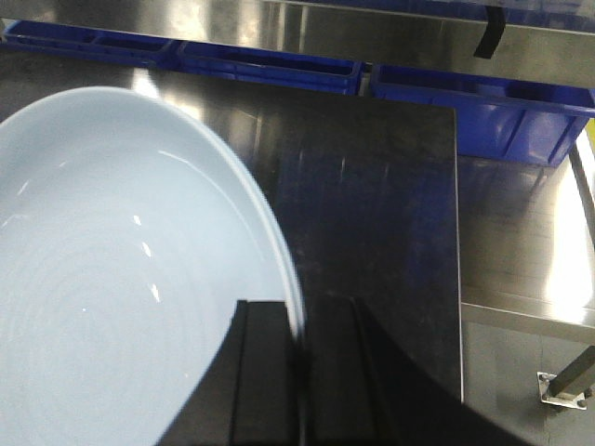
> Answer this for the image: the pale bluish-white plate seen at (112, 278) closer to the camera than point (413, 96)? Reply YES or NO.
YES
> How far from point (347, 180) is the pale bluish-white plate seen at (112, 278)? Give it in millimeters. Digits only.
300
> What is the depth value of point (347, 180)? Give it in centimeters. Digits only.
44.9
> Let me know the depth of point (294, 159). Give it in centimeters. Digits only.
47.2
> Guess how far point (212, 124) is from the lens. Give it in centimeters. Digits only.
51.2
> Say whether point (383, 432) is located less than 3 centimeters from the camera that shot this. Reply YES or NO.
NO
